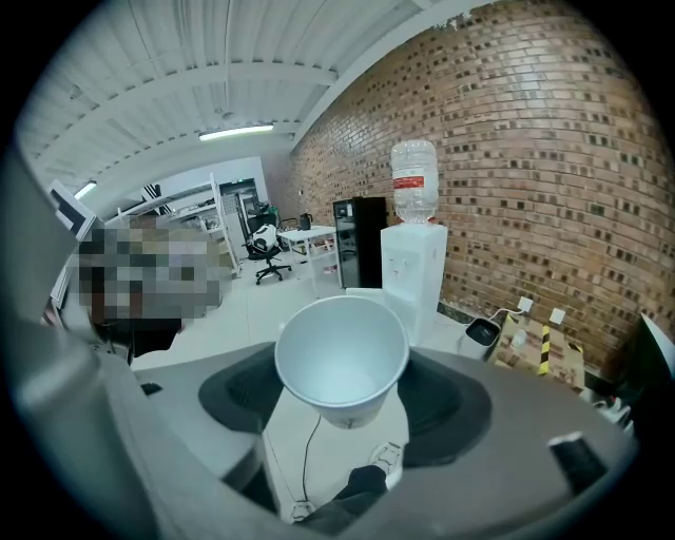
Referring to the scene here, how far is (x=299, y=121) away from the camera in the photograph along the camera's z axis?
2432 millimetres

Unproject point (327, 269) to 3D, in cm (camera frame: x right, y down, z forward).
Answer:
(-14.5, 2.6, 200.8)

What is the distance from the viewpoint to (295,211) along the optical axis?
388.6cm

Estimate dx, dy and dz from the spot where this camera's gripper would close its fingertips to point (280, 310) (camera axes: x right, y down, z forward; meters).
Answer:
(-0.629, 0.415, 1.519)

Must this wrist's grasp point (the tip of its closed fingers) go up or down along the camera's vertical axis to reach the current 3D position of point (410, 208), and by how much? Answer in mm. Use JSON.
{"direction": "up", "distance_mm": 356}

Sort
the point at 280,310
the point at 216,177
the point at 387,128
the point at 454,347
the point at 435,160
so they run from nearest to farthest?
the point at 435,160 < the point at 454,347 < the point at 387,128 < the point at 280,310 < the point at 216,177

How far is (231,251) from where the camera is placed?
2.482 metres

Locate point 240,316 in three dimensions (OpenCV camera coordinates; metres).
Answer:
(-1.103, 0.559, 1.583)

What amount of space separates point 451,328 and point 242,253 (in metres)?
4.315

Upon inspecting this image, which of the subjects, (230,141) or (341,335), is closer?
(341,335)

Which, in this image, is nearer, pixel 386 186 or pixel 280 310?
pixel 386 186

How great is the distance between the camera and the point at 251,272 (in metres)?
2.807

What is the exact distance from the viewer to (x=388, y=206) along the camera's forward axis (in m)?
1.434

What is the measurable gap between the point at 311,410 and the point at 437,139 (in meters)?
1.889

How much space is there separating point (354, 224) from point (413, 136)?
2.829 ft

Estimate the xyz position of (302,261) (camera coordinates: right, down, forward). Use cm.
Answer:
(-69.8, -12.1, 296.9)

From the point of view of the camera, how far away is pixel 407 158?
24.79 inches

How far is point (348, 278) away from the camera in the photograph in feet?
5.660

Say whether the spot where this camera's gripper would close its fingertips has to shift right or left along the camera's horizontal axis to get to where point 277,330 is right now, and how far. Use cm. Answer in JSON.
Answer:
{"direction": "left", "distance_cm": 54.8}

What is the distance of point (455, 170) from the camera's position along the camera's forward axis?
0.820 meters

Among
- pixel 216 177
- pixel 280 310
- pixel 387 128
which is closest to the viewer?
pixel 387 128

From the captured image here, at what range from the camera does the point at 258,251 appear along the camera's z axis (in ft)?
7.228

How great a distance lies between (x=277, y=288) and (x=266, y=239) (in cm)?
72.3

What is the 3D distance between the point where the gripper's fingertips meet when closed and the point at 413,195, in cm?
80.4

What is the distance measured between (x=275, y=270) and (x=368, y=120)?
7.586 feet

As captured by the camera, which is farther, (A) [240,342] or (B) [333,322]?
(A) [240,342]

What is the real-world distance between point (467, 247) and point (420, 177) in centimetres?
65.5
